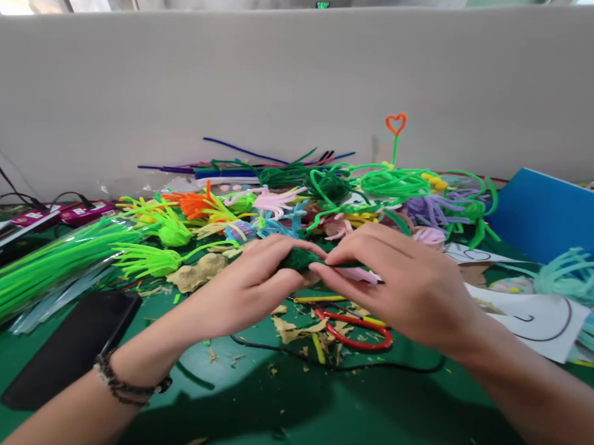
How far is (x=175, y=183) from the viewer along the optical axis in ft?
1.744

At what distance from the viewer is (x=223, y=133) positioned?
1.544 m

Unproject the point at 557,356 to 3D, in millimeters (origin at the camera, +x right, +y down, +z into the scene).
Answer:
(276, 192, 299)

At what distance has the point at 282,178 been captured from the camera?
18.77 inches

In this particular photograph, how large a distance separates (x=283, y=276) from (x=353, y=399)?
21.6cm

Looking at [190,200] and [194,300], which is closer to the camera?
[194,300]

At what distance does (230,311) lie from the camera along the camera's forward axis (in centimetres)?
13.7

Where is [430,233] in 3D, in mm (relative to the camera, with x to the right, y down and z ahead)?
(213, 26, 443)

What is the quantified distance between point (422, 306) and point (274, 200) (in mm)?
334

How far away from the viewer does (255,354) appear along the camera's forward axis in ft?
0.870

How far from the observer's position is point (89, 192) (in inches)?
21.63

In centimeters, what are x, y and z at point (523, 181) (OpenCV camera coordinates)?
(39.5, -9.2, 52.5)

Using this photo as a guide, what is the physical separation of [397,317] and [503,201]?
1.744 feet

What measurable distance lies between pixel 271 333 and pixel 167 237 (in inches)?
10.50

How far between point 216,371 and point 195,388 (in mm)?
28

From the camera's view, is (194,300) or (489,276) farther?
(489,276)

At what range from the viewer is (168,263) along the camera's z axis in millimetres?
345

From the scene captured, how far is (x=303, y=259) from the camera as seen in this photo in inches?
7.16

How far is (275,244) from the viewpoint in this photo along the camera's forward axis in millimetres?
184

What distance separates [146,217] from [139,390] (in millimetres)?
400
